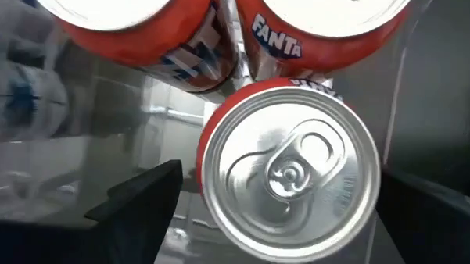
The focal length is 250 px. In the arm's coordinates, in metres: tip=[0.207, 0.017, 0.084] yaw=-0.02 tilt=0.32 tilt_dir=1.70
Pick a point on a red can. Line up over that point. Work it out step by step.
Red can: pixel (150, 25)
Going straight down, the gripper lands at: (275, 168)
Offset right in the image ≈ -0.043 m
Offset up in the image ≈ 0.052 m
Image right, in the arm's axes = (cos(yaw), sin(yaw)) = (cos(-0.02), sin(-0.02)) = (1.000, -0.020)
Image up, in the arm's axes = (-sin(yaw), cos(yaw)) = (0.020, 1.000)
Move = offset right * image right + offset up * image up = -0.043 * (1.000, -0.020) + 0.052 * (0.020, 1.000) = (-0.042, 0.053) m
Goal = tip + move = (0.207, 0.017) + (-0.042, 0.053) = (0.165, 0.070) m
Length of the move = sqrt((-0.042)^2 + 0.053^2) = 0.068 m
Lined up already (within 0.02 m)? 0.068 >= 0.02, so no
